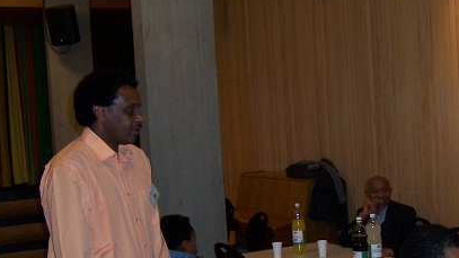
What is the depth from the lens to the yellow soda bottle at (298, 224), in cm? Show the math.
Edges: (297, 202), (299, 252)
Actual size across the line of sight ~ 32.8 cm
Apparent size = sqrt((299 - 297)**2 + (252 - 202)**2) = 50 px
Focal length ~ 660 px
Distance = focal length * actual size / apparent size = 660 * 32.8 / 50 = 433.0 cm
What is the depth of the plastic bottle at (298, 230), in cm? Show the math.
Edges: (297, 202), (298, 252)
Actual size across the line of sight ~ 32.9 cm
Apparent size = sqrt((298 - 297)**2 + (252 - 202)**2) = 50 px
Distance = focal length * actual size / apparent size = 660 * 32.9 / 50 = 434.3 cm
